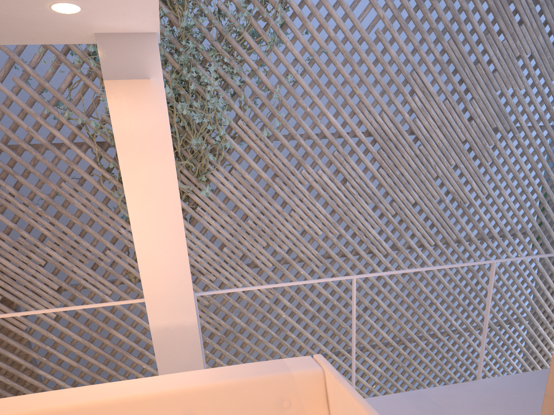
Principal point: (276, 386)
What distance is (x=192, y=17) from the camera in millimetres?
2310

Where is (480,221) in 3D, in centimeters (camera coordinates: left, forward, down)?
(-162, 355, -132)

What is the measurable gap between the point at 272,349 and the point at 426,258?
1398 millimetres

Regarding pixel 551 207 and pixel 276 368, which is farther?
pixel 551 207

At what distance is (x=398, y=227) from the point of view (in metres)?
3.26

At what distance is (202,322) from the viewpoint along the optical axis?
3.04 meters

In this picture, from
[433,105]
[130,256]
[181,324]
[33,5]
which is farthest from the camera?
[130,256]

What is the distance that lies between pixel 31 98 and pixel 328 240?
275 centimetres

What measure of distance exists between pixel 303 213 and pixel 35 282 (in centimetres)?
174

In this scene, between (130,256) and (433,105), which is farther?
(130,256)

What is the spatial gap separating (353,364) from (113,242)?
6.01ft

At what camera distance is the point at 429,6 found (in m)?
3.83

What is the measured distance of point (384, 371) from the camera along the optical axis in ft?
12.5

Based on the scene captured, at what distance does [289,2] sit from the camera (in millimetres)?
2532

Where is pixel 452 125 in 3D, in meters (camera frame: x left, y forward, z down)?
(-1.23, 3.12, -1.83)

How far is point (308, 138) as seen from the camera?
9.63ft

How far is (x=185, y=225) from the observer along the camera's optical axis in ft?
9.13

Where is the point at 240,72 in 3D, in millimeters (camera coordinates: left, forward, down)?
(211, 2573, -1818)

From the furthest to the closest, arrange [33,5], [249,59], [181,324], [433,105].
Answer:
[433,105] → [249,59] → [181,324] → [33,5]

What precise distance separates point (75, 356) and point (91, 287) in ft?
5.90

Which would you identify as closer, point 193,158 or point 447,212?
point 193,158

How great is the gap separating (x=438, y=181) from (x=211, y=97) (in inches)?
106

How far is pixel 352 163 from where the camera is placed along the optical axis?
298cm
